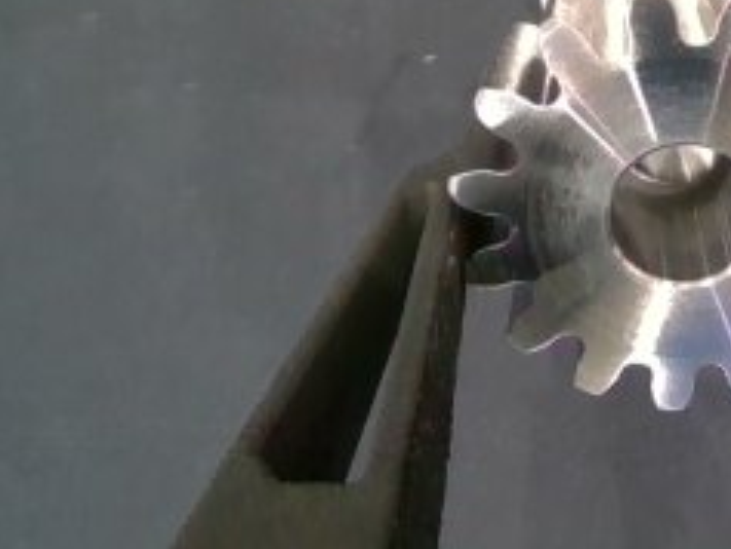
* **the larger gear at x=677, y=226 z-depth:** 10.8 centimeters
* **point x=544, y=448 → the larger gear at x=677, y=226 length:** 9.4 centimeters
* **point x=673, y=291 distance from viewpoint:** 10.4 centimeters
